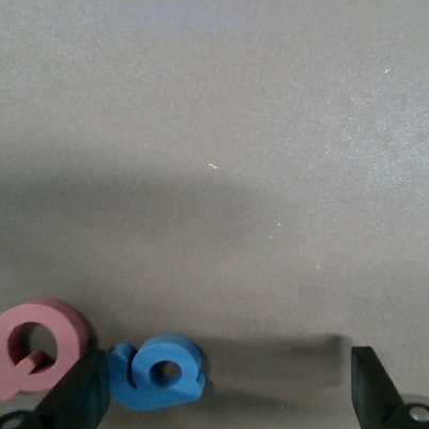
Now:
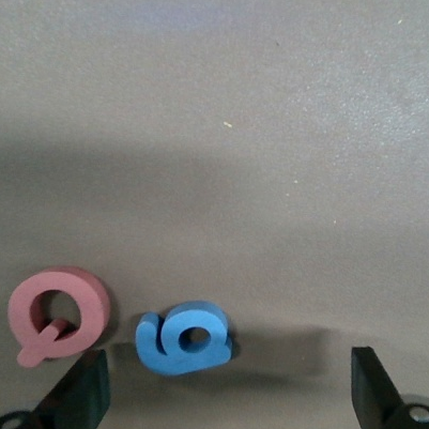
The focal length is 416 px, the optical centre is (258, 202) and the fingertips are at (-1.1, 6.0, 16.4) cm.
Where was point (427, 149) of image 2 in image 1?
[414, 196]
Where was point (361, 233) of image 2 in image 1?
[344, 279]
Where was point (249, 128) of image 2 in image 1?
[234, 170]
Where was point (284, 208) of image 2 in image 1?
[266, 250]
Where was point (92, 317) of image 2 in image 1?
[68, 351]
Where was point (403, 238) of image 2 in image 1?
[389, 286]
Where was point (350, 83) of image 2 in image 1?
[336, 129]
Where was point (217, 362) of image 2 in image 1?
[188, 398]
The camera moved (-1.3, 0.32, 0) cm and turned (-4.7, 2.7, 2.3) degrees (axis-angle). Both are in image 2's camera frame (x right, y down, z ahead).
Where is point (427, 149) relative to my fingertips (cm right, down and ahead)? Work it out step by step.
Match in image 1: (414, 196)
Lens distortion: small
Corrected for the turn = (414, 196) rotated by (4.7, -2.7, -2.3) degrees = (392, 156)
Shift in x = 392 - 427 = -35 px
Pixels from centre = 392 - 258 = 134 px
Depth = (focal length × move right - pixels from centre × move ahead) / shift = (416 × (-1.3) - 134 × 0) / (-35) = (-540.8 - 0) / (-35) = -540.8 / (-35) = 15.5 cm
Right of the camera = (x - centre x) × depth / focal length = (427 - 258) × 15.5 / 416 = 6.3 cm
Down from the camera = (y - centre y) × depth / focal length = (149 - 202) × 15.5 / 416 = -2.0 cm
Offset = (right, down, depth) - fingertips = (6.3, -2.0, 15.5) - (-1.1, 6.0, 16.4) = (7.4, -8.0, -0.9) cm
Would closing now pinch that exact spot? no
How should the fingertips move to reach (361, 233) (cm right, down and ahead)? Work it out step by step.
Match in image 1: (344, 279)
Lens distortion: small
Corrected for the turn = (344, 279) rotated by (4.7, -2.7, -2.3) degrees = (325, 241)
Shift in x = 325 - 361 = -36 px
Pixels from centre = 325 - 258 = 67 px
Depth = (focal length × move right - pixels from centre × move ahead) / shift = (416 × (-1.3) - 67 × 0) / (-36) = (-540.8 - 0) / (-36) = -540.8 / (-36) = 15.0 cm
Right of the camera = (x - centre x) × depth / focal length = (361 - 258) × 15.0 / 416 = 3.7 cm
Down from the camera = (y - centre y) × depth / focal length = (233 - 202) × 15.0 / 416 = 1.1 cm
Offset = (right, down, depth) - fingertips = (3.7, 1.1, 15.0) - (-1.1, 6.0, 16.4) = (4.8, -4.9, -1.4) cm
Would closing now pinch that exact spot? no
